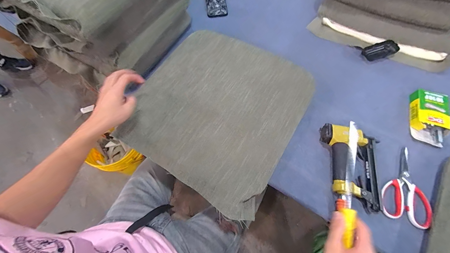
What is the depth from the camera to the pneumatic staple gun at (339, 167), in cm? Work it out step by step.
Opposite edges: (325, 123), (379, 211)
Actual size across the line of sight ≈ 25.3 cm
Apparent size = sqrt((379 - 325)^2 + (211 - 123)^2) = 103 px
Focal length ≈ 200 px
Distance = focal length * actual size / apparent size = 200 * 25.3 / 103 = 49.1 cm
